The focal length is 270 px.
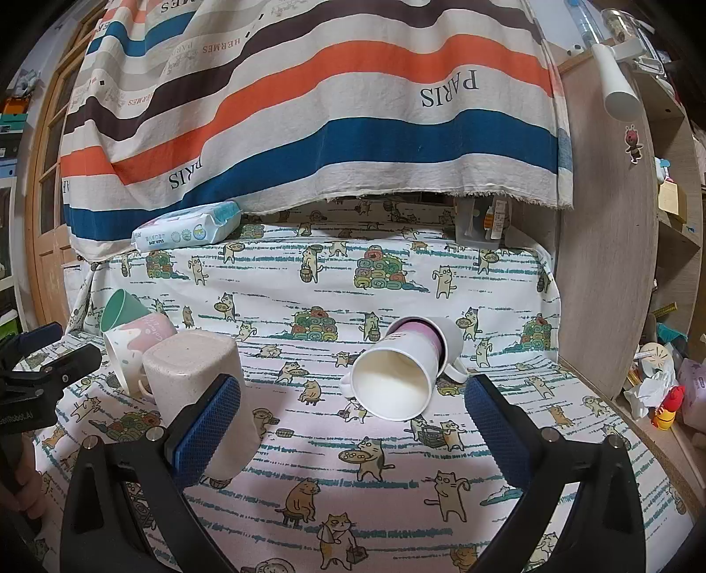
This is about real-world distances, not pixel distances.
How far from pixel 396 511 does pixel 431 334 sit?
0.621 feet

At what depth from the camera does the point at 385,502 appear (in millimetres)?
151

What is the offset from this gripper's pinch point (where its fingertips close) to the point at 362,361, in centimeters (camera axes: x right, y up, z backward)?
(0.7, -2.2, -11.6)

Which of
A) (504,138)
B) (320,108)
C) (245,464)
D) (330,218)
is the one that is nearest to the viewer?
(245,464)

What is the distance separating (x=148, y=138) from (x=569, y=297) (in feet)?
2.639

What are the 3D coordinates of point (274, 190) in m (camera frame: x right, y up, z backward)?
(-0.131, 0.178, -0.413)

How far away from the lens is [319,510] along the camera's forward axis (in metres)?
0.144

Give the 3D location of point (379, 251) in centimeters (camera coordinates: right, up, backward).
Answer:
(3.7, 6.5, -37.8)

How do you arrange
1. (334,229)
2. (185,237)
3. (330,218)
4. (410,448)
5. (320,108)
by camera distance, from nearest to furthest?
(410,448)
(320,108)
(185,237)
(334,229)
(330,218)

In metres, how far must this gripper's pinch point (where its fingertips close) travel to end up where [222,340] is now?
0.110

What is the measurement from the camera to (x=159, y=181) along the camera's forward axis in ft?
1.374

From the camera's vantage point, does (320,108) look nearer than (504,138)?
No

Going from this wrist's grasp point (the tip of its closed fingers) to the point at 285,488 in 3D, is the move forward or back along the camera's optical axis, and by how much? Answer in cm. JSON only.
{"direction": "forward", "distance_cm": 3.2}

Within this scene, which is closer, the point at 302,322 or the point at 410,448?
the point at 410,448

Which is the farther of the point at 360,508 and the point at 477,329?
the point at 477,329

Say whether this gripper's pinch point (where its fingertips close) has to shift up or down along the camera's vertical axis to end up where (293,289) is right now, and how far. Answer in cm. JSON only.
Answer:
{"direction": "up", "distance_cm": 4.8}

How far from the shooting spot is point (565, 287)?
13.36 inches

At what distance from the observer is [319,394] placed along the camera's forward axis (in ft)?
0.931

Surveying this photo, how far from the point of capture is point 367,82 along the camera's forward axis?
0.285m

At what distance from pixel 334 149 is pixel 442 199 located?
276 millimetres

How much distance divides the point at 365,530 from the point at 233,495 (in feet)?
0.323

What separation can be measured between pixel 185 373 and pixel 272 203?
0.361 meters

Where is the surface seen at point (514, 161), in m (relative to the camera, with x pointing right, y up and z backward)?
(0.208, 0.175, -0.272)

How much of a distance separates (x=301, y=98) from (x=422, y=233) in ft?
1.003

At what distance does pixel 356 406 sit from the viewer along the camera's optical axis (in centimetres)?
26.6

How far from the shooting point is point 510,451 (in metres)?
0.064

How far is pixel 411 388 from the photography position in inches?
10.81
